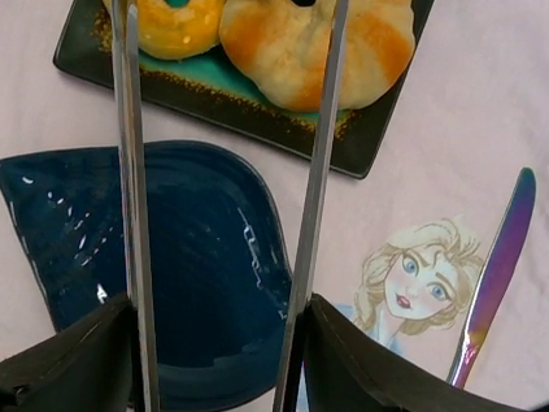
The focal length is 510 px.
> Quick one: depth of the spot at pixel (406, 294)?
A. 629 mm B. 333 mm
B. 333 mm
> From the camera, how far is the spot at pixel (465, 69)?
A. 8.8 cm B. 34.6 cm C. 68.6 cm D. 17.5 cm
B. 34.6 cm
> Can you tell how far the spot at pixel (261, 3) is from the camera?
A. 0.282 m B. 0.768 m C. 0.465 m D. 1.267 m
A. 0.282 m
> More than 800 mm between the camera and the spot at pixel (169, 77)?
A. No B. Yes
A. No
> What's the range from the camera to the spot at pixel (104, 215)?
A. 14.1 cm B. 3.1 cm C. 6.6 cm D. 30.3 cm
D. 30.3 cm
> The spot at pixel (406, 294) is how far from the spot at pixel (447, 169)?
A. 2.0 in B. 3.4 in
B. 3.4 in
